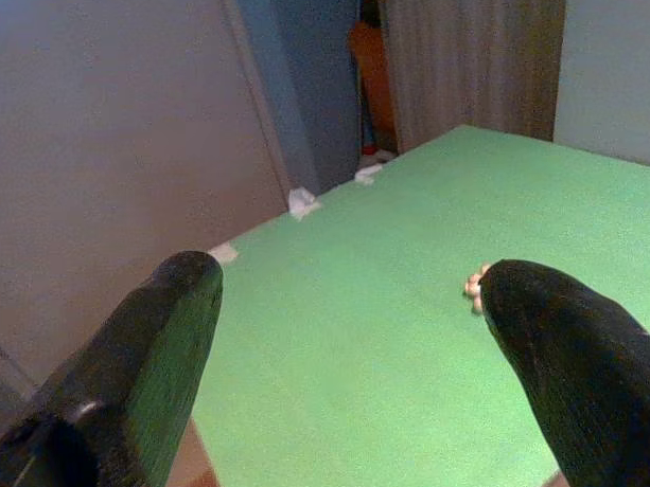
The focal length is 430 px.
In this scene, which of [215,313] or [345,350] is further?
[345,350]

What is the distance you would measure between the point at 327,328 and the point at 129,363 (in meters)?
0.37

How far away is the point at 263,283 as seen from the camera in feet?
1.64

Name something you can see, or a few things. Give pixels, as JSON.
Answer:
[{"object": "keys", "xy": [473, 285]}]

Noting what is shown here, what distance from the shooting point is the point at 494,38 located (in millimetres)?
754

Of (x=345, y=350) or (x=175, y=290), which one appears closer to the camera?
(x=175, y=290)

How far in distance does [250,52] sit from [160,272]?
1.11 meters

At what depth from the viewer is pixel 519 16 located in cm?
70.6

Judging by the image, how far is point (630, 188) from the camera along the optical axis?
1.591ft

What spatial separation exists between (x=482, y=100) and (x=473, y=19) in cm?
14.5

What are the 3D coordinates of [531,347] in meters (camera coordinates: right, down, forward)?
(0.039, 0.020, 0.081)

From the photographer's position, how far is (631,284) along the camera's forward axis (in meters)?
0.38

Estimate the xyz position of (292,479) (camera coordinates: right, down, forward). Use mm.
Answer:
(-23, 168, 306)

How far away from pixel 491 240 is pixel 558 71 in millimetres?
289

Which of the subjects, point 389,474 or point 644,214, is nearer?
point 389,474

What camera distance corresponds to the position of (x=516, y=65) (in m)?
0.75

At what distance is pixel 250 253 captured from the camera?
0.56m

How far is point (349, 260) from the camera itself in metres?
0.50
